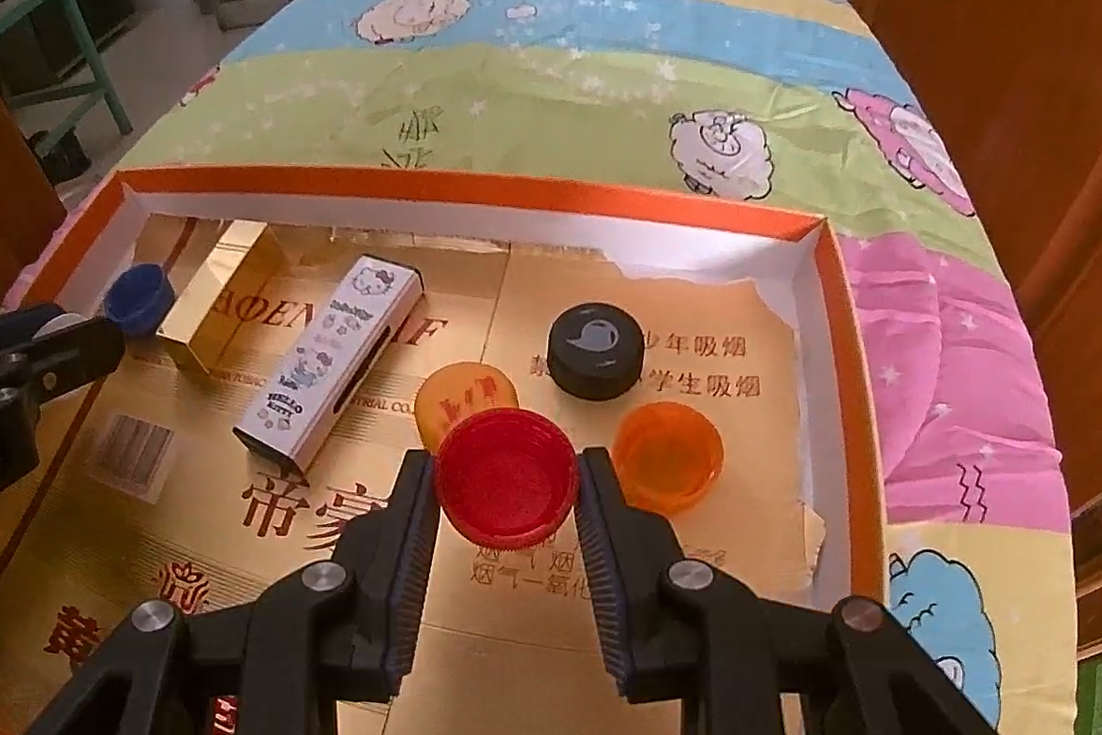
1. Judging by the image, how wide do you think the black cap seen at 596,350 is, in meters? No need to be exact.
0.03
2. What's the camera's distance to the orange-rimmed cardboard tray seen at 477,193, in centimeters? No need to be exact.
20
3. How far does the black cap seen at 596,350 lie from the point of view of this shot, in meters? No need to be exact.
0.17
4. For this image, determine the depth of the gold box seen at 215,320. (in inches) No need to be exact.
7
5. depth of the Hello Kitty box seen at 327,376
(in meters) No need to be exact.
0.17
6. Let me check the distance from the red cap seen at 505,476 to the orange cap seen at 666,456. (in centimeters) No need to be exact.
6
